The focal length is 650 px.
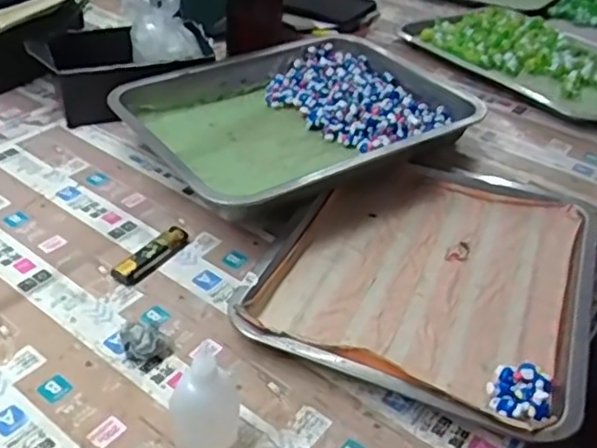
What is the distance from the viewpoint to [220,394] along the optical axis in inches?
15.57

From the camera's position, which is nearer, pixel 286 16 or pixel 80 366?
pixel 80 366

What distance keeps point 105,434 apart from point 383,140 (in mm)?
397

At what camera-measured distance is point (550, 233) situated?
0.616 m

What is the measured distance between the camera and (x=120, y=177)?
66.0 cm

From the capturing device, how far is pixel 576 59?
0.841 meters

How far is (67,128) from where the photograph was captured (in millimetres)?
724

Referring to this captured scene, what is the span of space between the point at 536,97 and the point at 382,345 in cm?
39.8

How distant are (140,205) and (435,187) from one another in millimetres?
296

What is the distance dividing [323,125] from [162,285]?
26.7 centimetres

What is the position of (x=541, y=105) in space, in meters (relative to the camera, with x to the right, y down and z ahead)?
(0.276, -0.134, 0.748)

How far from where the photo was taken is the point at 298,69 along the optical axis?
770mm

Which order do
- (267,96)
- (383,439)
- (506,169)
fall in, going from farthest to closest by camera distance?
(267,96), (506,169), (383,439)

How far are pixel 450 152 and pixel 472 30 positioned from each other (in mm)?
273

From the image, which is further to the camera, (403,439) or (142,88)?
(142,88)

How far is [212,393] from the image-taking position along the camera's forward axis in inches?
15.32

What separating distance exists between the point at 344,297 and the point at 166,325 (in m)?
0.148

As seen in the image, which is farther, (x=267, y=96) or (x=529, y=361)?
(x=267, y=96)

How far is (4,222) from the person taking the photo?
1.930ft

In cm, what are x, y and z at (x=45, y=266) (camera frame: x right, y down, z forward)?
(-21.8, 3.6, 54.7)

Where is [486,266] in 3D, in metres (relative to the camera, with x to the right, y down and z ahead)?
(0.166, 0.037, 0.582)

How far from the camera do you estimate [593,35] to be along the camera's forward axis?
0.912 meters

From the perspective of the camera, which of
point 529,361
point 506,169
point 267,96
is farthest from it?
point 267,96
